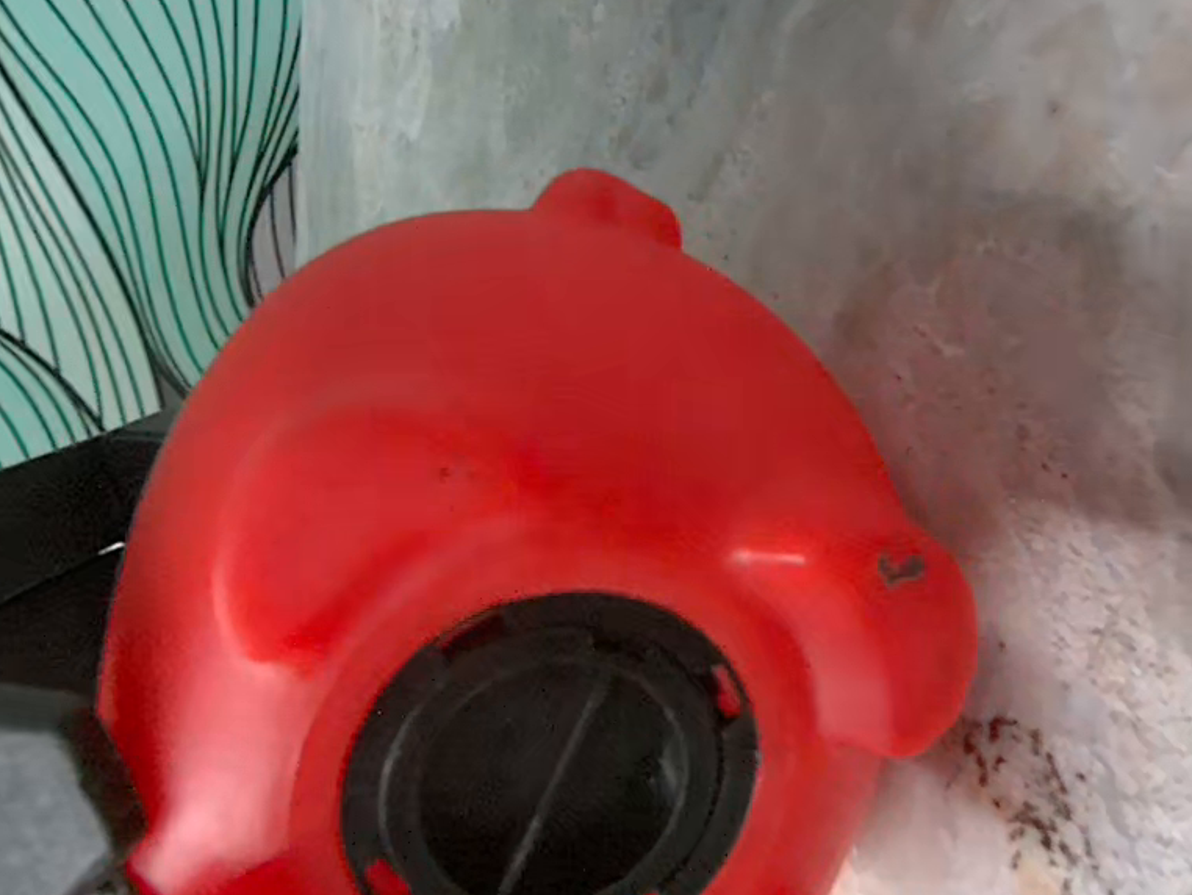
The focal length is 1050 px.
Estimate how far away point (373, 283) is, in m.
0.117
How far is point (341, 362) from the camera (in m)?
0.108
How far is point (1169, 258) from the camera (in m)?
0.122
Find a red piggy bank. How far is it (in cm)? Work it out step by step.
Pixel: (546, 623)
Edges: (100, 698), (974, 647)
Size in pixels = sqrt((974 - 100)^2 + (698 - 647)^2) = 875 px
Actual size ≈ 9.5 cm
Depth = focal length * actual size / size in pixels = 1050 * 9.5 / 875 = 11.4 cm
